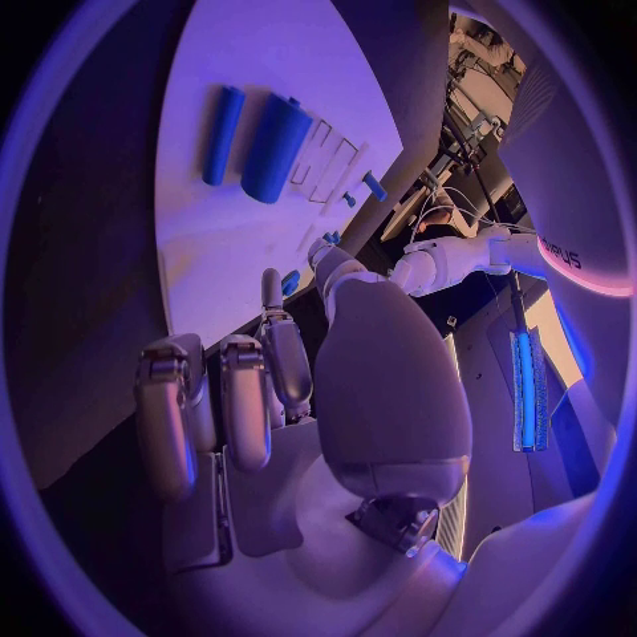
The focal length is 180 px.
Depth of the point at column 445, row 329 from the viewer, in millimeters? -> That's 2374 millimeters.
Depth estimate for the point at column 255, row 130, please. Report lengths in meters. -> Depth: 0.096 meters.
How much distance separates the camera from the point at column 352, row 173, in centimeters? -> About 21.7 centimeters from the camera.
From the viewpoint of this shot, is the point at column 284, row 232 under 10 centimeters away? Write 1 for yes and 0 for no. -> 0
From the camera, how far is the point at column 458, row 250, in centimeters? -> About 35.7 centimeters.
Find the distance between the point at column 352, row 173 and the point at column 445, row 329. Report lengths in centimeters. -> About 298.6 centimeters, straight-line.
